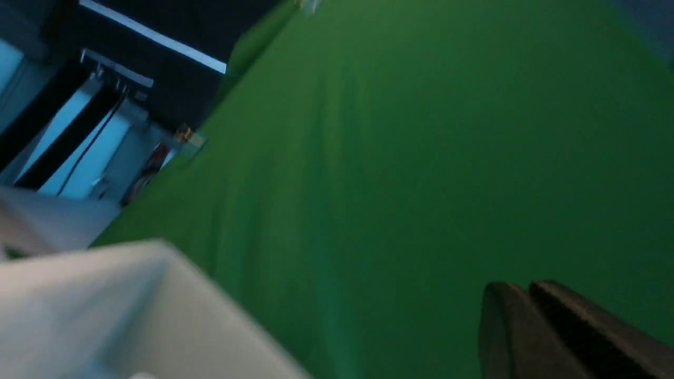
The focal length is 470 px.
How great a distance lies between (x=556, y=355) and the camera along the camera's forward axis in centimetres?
8.6

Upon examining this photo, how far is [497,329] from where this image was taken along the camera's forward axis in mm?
104

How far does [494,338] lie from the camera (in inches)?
4.21

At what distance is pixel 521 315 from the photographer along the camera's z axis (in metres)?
0.098

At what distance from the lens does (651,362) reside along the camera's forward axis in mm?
82

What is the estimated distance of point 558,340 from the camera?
9.0 centimetres

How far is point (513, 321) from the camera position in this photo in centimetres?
9.7

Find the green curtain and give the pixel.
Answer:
(421, 158)
